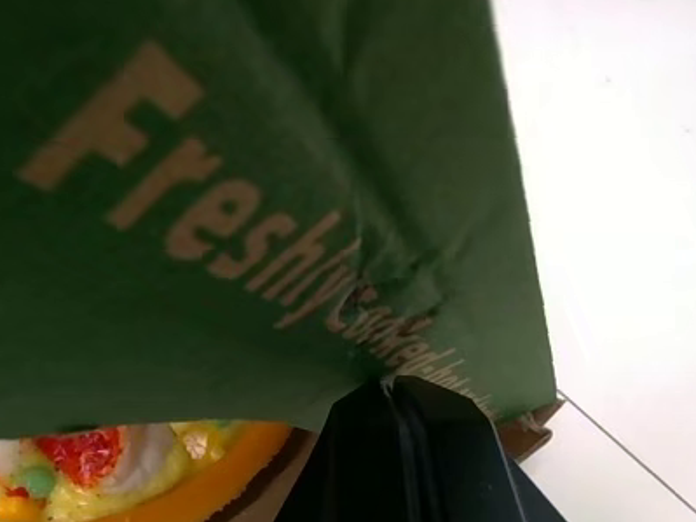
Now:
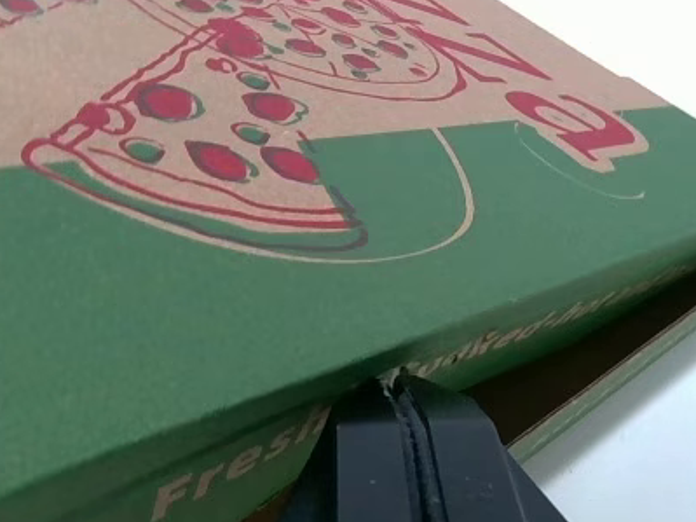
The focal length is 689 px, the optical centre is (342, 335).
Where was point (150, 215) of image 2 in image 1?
out of view
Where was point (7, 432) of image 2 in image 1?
out of view
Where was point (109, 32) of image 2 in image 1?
out of view
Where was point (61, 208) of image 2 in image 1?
out of view
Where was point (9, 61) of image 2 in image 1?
out of view
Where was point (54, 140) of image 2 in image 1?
out of view
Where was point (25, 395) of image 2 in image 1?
out of view
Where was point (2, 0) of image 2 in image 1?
out of view
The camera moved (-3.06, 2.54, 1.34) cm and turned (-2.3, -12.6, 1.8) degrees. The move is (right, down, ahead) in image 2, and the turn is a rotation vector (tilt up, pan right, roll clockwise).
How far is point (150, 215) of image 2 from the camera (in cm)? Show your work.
Match in image 1: out of view, so can't triangulate
Depth by eye ≈ 8.6 cm
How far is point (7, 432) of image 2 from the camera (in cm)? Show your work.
Match in image 1: out of view, so can't triangulate
Depth by eye ≈ 6.1 cm
